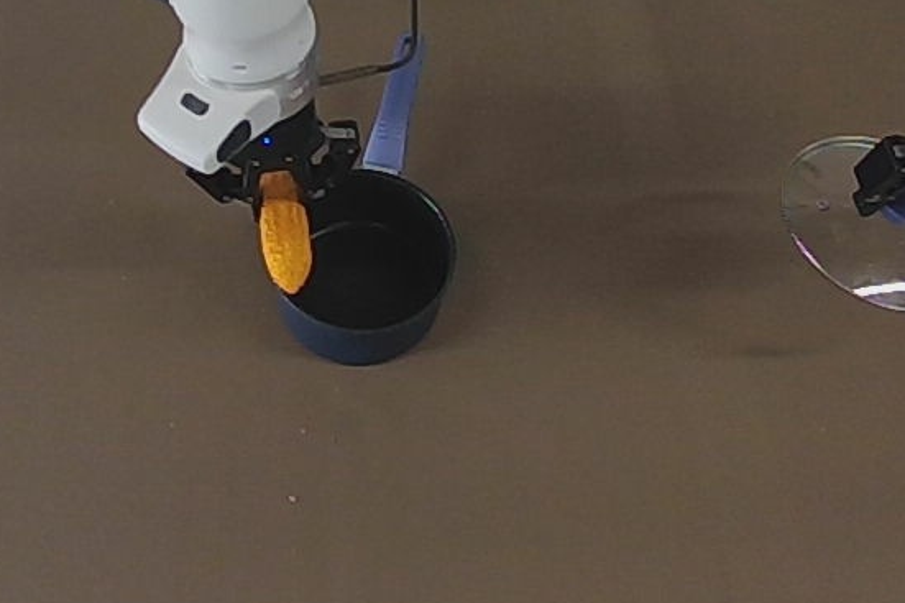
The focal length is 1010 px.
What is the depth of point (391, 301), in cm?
97.4
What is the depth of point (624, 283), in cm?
99.1
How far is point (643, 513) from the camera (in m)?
0.860
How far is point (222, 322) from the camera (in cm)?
95.6
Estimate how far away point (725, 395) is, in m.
0.921
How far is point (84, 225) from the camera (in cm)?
101.7
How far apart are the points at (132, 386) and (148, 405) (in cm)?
2.5
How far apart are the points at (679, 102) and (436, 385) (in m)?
0.440
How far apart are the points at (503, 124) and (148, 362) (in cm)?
45.6
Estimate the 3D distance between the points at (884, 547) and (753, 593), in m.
0.126
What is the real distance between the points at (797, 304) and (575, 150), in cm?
26.4
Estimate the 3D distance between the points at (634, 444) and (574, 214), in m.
0.243
